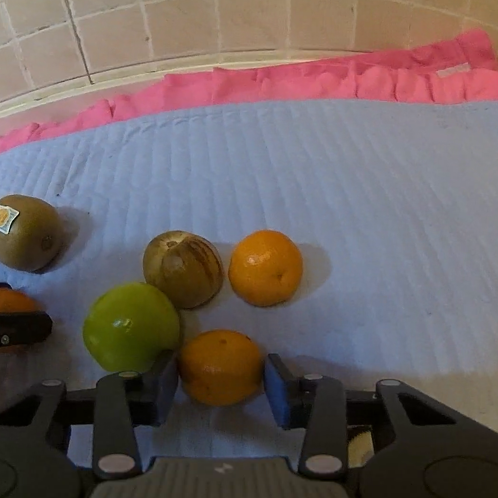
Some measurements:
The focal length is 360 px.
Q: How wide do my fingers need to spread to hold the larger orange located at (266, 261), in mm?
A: 39 mm
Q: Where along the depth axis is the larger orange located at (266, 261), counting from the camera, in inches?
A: 7.2 in
